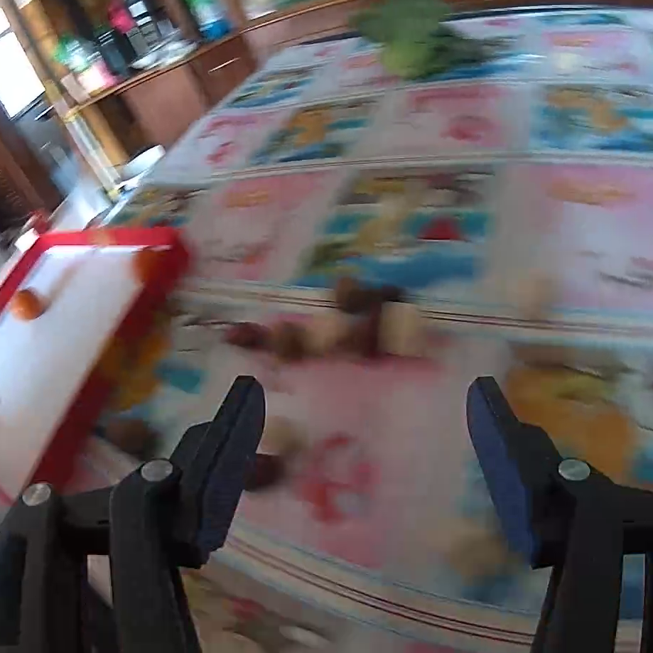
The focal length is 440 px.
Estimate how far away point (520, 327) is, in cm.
21.1
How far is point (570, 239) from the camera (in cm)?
23.8
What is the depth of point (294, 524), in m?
0.172
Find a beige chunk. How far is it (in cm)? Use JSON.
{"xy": [403, 324], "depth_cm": 21.3}
